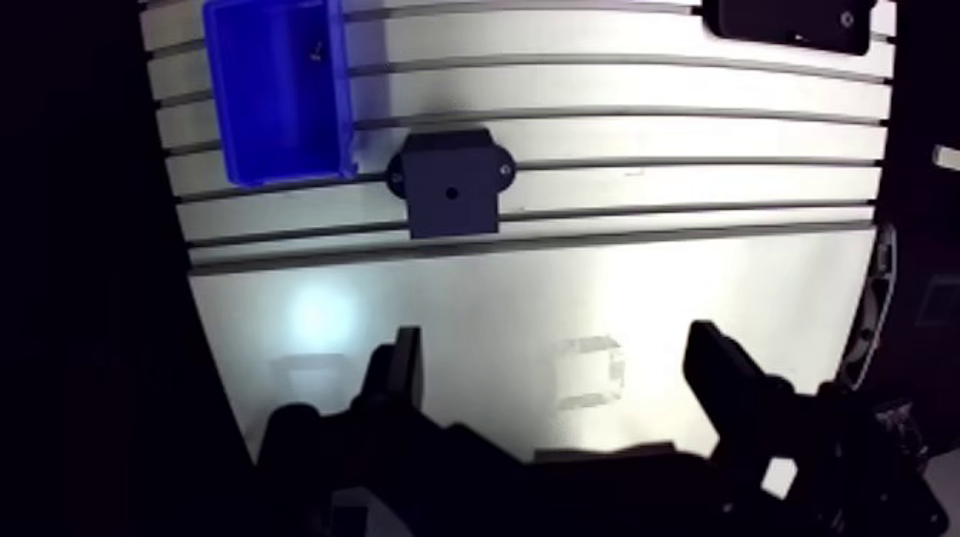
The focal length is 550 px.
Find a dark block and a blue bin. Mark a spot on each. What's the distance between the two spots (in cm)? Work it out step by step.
Dark block: pixel (450, 183), depth ≈ 43.4 cm
Blue bin: pixel (279, 89), depth ≈ 45.9 cm
Gap across the image ≈ 18.3 cm
Depth gap = 45.9 − 43.4 = 2.5 cm
Distance = √(gap across the image² + depth gap²) = √(18.3² + 2.5²) = 18.5 cm
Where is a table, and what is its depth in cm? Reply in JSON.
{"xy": [645, 286], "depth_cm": 54.9}
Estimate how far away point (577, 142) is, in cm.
49.1
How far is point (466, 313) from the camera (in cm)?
55.6
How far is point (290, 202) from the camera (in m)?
0.508
